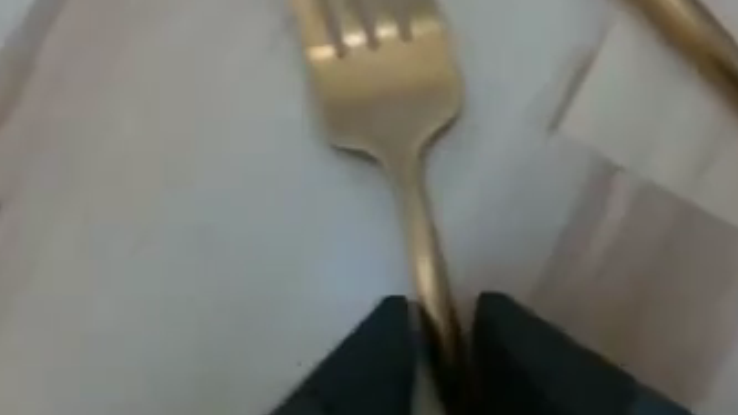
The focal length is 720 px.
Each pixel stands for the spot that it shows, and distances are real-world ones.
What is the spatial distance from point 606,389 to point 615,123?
3.9 centimetres

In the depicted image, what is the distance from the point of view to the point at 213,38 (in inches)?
4.29

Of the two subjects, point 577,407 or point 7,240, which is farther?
point 7,240

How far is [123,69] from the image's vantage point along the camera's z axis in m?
0.112

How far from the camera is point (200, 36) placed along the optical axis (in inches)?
4.31

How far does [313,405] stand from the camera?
0.233 feet

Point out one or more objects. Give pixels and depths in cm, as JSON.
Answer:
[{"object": "gold fork", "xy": [377, 9], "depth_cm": 10.1}]

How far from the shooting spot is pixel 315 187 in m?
0.103

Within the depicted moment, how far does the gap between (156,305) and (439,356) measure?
42mm

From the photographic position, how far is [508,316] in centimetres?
9.7

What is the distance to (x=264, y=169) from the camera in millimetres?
105

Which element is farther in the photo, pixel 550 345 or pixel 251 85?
pixel 251 85

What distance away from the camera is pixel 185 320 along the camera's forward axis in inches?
4.12

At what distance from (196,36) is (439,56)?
3.8cm

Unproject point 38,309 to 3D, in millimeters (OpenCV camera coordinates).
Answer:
(-50, 15, 109)

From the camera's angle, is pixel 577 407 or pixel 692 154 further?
pixel 692 154

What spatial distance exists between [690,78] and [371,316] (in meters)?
0.054

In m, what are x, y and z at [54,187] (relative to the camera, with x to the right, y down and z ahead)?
(-0.049, -0.003, 0.111)
